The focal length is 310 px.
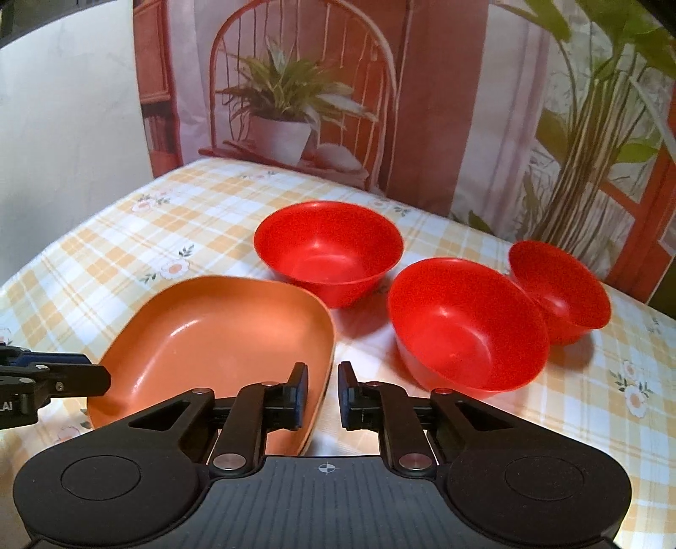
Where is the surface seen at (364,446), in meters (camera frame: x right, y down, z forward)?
(0.026, 0.093, 0.179)

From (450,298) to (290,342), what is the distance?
131mm

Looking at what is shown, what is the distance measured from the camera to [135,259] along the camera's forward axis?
11.93 inches

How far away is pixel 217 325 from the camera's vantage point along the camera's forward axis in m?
0.228

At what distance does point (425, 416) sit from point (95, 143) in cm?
115.1

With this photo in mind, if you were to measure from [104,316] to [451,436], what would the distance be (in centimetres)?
29.3

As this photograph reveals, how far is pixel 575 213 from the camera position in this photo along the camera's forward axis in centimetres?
34.1

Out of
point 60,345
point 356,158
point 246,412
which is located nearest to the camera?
point 246,412

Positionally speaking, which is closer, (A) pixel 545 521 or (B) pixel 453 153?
(A) pixel 545 521

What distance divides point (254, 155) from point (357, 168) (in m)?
0.232

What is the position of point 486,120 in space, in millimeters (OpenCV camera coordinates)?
(229, -246, 350)

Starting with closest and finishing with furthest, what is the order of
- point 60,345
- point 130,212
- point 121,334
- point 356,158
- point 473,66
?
1. point 121,334
2. point 60,345
3. point 473,66
4. point 130,212
5. point 356,158

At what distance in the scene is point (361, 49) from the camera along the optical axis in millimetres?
367

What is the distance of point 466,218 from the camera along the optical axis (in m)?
0.462

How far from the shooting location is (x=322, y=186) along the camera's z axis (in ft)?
1.448

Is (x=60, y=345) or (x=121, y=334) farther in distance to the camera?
(x=60, y=345)

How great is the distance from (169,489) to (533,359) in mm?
213

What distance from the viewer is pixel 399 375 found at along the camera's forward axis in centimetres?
21.6

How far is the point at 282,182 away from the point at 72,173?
2.819 feet

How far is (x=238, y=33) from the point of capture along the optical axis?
16.89 inches

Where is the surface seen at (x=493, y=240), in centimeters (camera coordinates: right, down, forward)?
(21.9, -7.1, 36.1)

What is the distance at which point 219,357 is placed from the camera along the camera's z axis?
8.30 inches

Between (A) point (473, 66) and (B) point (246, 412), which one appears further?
(A) point (473, 66)
